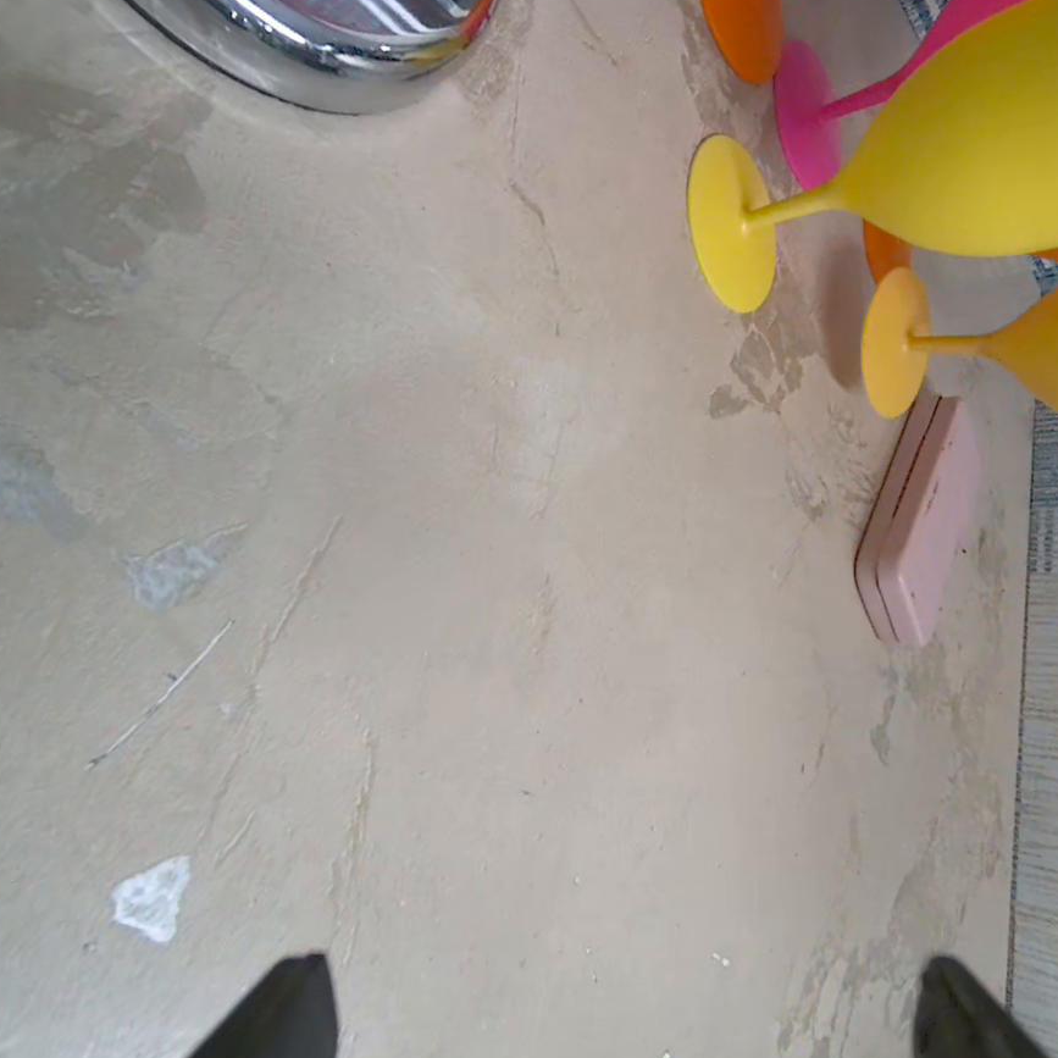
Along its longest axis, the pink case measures 15.9 cm.
